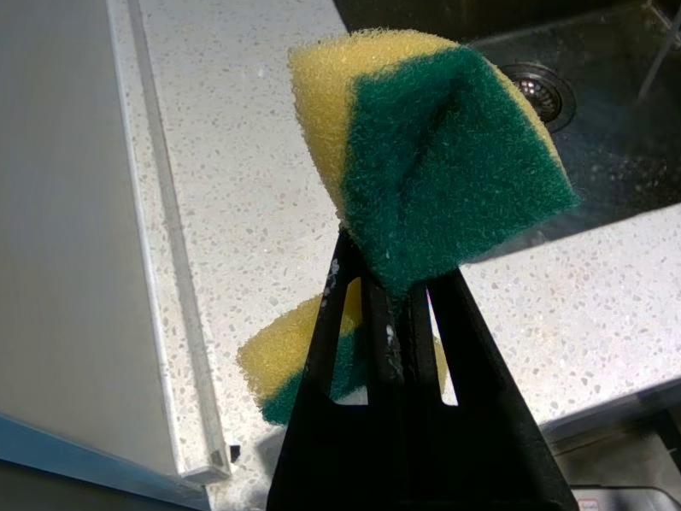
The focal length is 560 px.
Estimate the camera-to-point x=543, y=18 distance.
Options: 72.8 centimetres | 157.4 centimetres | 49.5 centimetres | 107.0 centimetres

72.8 centimetres

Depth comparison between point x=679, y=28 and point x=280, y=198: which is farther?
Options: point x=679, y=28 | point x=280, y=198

point x=679, y=28

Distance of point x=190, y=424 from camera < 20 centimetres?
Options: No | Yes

No

